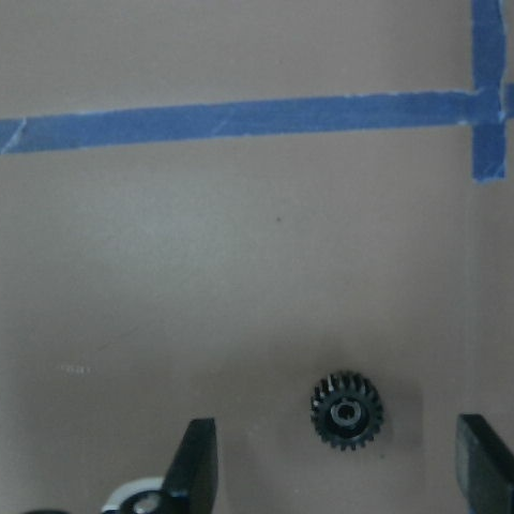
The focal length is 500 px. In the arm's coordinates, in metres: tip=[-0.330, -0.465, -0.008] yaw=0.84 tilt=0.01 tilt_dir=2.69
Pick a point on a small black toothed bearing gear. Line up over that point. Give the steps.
Small black toothed bearing gear: pixel (346, 401)
Spot straight below the gripper: (333, 437)
Gap right in the image ≈ 0.003 m
Gap up in the image ≈ 0.015 m
Image right, in the arm's axes = (cos(yaw), sin(yaw)) = (cos(0.84), sin(0.84)) = (0.667, 0.745)
Image up, in the arm's axes = (-sin(yaw), cos(yaw)) = (-0.745, 0.667)
Move = gap right × image right + gap up × image up = 0.003 × (0.667, 0.745) + 0.015 × (-0.745, 0.667) = (-0.009, 0.012) m
Goal = tip + move = (-0.330, -0.465) + (-0.009, 0.012) = (-0.339, -0.453) m
Distance to move = √((-0.009)² + 0.012²) = 0.015 m
Lined up to begin with (within 0.02 m)? 0.015 < 0.02, so yes
